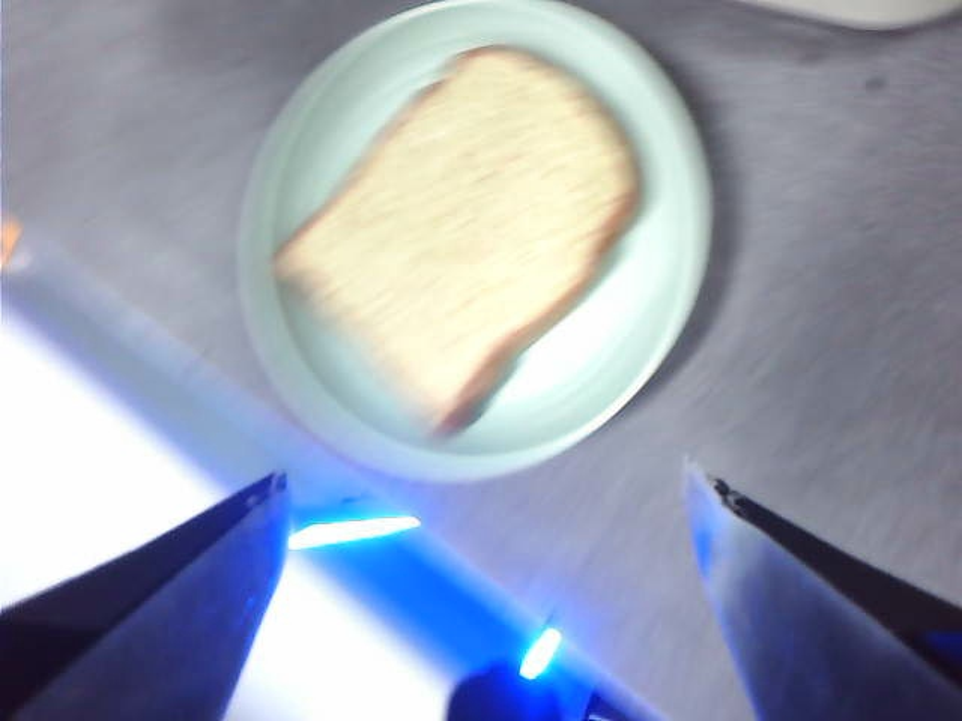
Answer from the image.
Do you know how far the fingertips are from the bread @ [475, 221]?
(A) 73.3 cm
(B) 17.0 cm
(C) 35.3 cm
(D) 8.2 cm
(B)
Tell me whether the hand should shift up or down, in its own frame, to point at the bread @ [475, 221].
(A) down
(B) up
(B)
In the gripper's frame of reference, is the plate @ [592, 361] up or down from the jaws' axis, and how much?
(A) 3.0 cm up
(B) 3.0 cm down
(B)
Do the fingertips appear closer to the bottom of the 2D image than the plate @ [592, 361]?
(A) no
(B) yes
(B)
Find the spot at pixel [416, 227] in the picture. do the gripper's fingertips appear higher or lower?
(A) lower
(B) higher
(A)
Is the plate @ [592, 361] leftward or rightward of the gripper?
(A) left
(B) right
(B)
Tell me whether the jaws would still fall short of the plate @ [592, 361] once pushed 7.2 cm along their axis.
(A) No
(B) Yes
(B)
